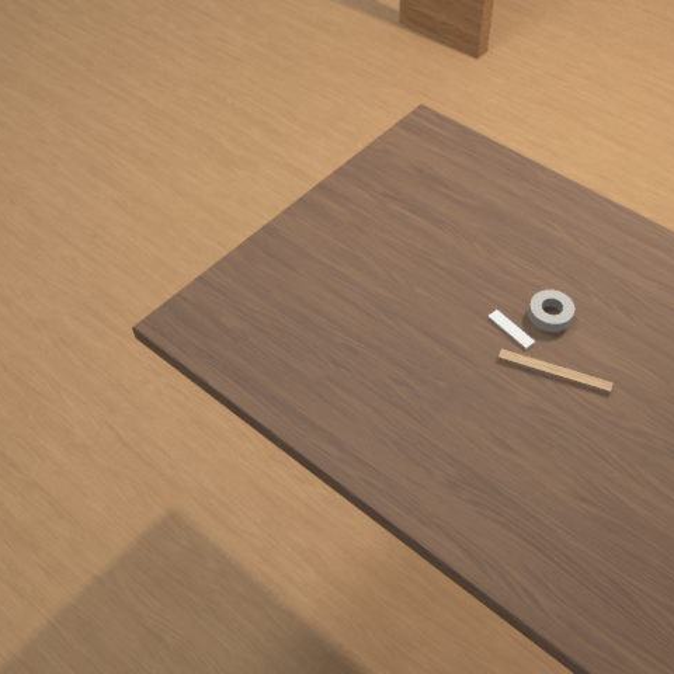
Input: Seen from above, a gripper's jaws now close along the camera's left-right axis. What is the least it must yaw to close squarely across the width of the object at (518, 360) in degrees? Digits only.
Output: 64
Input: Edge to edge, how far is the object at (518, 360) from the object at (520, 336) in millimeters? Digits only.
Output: 16
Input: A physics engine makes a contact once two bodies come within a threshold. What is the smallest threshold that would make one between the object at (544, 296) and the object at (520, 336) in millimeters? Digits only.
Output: 24
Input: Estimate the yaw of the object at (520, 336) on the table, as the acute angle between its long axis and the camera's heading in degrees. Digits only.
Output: 36
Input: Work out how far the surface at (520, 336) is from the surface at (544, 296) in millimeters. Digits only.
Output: 75
